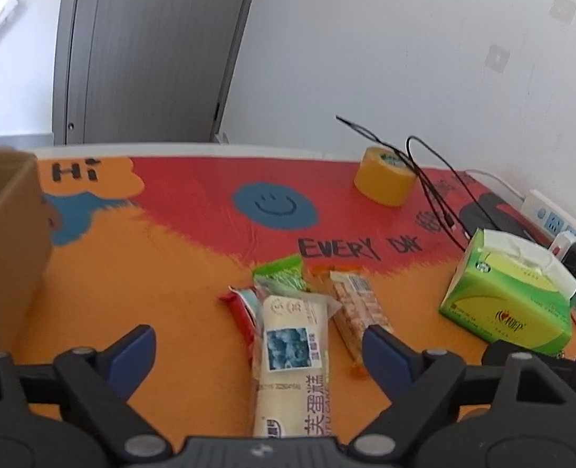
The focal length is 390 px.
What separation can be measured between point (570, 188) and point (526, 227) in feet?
0.416

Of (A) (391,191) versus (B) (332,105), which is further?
(B) (332,105)

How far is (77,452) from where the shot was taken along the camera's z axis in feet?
0.168

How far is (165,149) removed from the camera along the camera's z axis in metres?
0.467

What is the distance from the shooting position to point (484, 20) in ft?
2.365

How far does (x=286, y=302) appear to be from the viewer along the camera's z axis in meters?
0.249

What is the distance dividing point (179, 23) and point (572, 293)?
1826mm

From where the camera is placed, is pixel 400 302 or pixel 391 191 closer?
pixel 400 302

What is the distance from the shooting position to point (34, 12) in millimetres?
1217

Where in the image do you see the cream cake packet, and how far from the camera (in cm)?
(291, 359), 22.0 cm

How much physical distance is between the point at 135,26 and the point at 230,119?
0.674 m

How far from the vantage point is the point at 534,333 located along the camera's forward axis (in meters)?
0.309

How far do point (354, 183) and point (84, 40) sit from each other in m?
1.545

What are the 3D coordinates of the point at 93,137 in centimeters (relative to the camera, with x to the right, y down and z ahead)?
(-96.5, -48.5, 174.9)

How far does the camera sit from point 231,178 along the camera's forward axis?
45.2 cm

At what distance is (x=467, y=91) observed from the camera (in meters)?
0.799

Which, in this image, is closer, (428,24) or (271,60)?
(428,24)

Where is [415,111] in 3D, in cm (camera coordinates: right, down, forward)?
(33.1, -31.5, 94.3)
